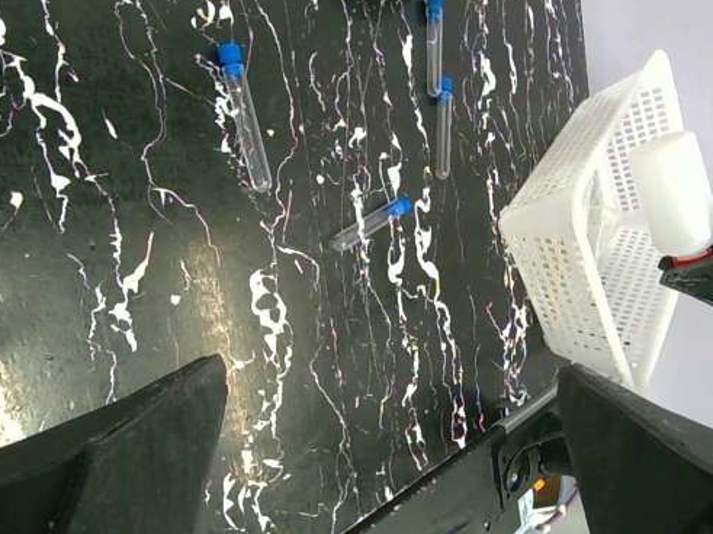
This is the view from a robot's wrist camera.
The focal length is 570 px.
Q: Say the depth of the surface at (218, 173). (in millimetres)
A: approximately 350 mm
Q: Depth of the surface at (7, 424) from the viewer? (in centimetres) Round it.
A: approximately 27 cm
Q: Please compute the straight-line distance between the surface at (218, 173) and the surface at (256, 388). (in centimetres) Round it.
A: approximately 13 cm
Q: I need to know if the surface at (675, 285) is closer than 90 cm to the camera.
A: yep
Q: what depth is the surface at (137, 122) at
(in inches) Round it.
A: approximately 12 in
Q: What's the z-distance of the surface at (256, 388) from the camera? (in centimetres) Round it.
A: approximately 36 cm
